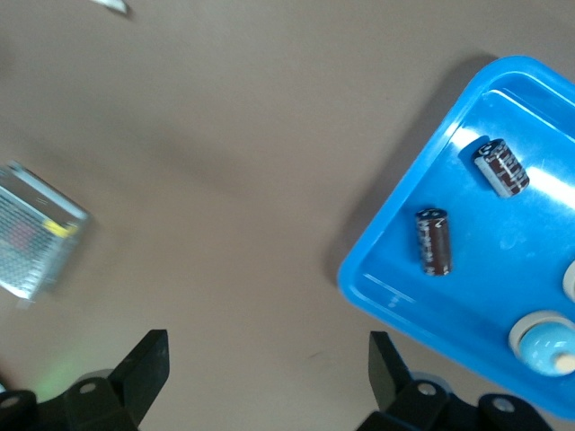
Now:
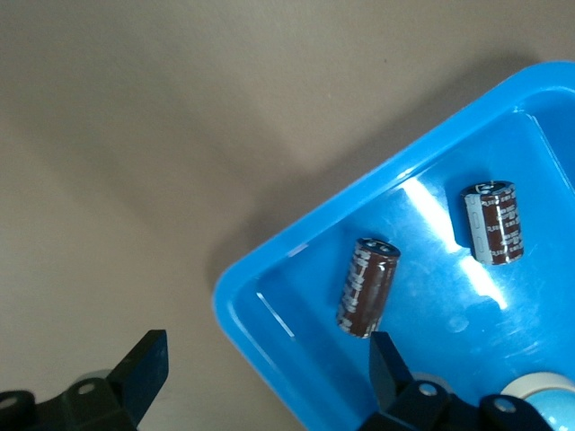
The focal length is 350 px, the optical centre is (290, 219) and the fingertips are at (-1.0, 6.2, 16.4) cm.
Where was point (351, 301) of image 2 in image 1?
[427, 254]
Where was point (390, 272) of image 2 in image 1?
[445, 227]
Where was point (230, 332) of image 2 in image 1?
[359, 304]
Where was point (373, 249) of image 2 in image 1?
[428, 216]
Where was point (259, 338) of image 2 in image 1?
[378, 301]
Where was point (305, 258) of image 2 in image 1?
[386, 239]
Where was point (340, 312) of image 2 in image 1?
[423, 264]
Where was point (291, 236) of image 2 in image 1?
[373, 230]
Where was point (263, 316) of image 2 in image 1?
[374, 287]
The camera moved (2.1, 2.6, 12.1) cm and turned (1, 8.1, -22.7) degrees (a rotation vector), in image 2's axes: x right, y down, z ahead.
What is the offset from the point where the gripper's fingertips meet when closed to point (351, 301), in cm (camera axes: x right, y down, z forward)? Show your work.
In image 1: (427, 254)
Lens distortion: small
Corrected for the turn = (427, 254) rotated by (-1, -8.1, 22.7) degrees = (350, 297)
Shift in y = 297 - 301 = -4 px, too small to triangulate
Estimated depth ≈ 22.6 cm
Right of the camera = (x - centre x) × depth / focal length = (351 - 290) × 22.6 / 350 = 3.9 cm
Down from the camera = (y - centre y) × depth / focal length = (301 - 219) × 22.6 / 350 = 5.3 cm
Offset = (right, down, depth) - fingertips = (3.9, 5.3, 22.6) - (-1.0, 6.2, 16.4) = (4.9, -0.9, 6.2) cm
Between the fingers? no
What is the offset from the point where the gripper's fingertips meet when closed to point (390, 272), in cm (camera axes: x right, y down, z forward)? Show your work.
In image 1: (445, 227)
Lens distortion: small, but the point shifts too little to triangulate reliably
Estimated depth ≈ 21.5 cm
Right of the camera = (x - centre x) × depth / focal length = (390 - 290) × 21.5 / 350 = 6.1 cm
Down from the camera = (y - centre y) × depth / focal length = (272 - 219) × 21.5 / 350 = 3.3 cm
Offset = (right, down, depth) - fingertips = (6.1, 3.3, 21.5) - (-1.0, 6.2, 16.4) = (7.1, -2.9, 5.1) cm
Between the fingers? no
